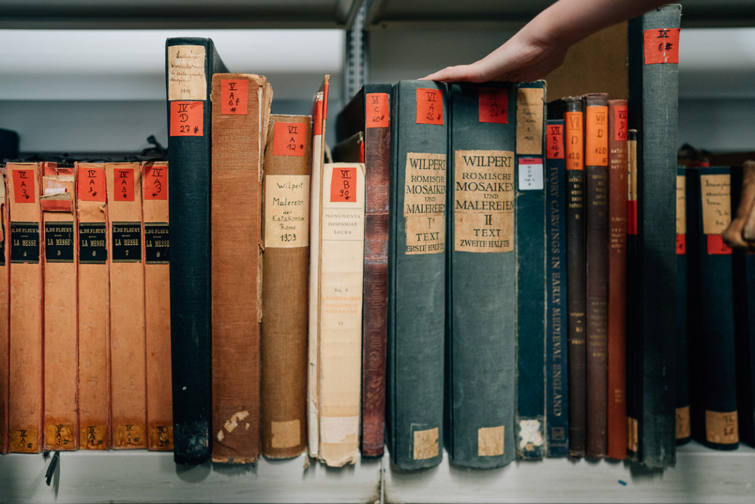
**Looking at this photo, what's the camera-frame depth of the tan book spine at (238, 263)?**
20.1 in

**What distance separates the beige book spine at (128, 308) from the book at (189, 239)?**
4.8 in

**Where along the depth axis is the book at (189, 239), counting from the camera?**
19.9 in

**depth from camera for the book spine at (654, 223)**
20.6 in

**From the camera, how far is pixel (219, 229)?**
20.1 in

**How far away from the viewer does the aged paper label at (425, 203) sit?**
20.4 in

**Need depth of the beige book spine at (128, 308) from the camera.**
21.5 in

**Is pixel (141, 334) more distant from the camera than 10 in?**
Yes

